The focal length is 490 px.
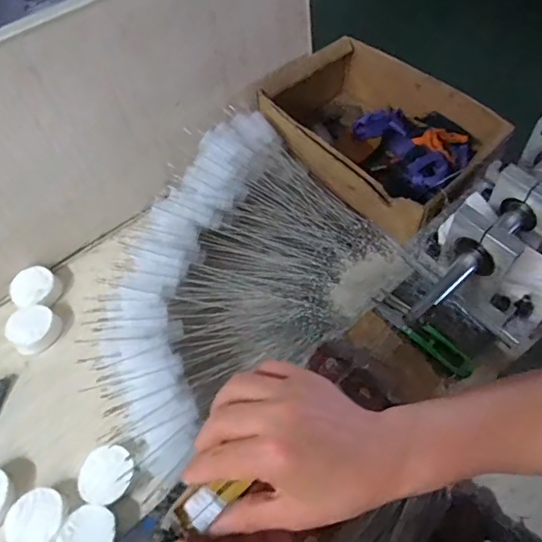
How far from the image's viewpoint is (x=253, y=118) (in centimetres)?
60.2

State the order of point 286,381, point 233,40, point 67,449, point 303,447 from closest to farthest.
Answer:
1. point 303,447
2. point 286,381
3. point 67,449
4. point 233,40

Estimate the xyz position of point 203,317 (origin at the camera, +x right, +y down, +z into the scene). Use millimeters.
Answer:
(-68, 46, 512)

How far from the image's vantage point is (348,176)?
574 millimetres

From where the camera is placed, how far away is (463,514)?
0.434m

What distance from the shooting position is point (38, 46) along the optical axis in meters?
0.436

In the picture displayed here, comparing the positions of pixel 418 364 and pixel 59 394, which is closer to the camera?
pixel 418 364

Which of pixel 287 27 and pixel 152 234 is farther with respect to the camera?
pixel 287 27

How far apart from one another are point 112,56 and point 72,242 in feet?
0.756

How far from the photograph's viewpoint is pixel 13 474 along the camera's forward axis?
1.635 ft

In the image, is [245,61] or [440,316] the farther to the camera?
[245,61]

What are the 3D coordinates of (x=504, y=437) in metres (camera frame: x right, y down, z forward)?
(0.150, 0.106, 0.317)

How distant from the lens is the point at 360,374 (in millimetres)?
462

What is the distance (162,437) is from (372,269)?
0.974ft

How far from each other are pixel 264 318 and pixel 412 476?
0.263 meters

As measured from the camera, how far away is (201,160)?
1.844 feet

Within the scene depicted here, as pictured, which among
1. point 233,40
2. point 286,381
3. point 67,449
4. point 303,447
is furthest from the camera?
point 233,40

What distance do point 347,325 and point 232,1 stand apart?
0.395m

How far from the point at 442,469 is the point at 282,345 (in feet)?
0.805

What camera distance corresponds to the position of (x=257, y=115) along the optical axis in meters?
0.608

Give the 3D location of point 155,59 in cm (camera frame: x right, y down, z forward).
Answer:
(-12.7, -23.3, 53.0)

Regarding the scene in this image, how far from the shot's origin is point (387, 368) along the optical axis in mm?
473

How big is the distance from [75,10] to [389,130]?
0.411 m
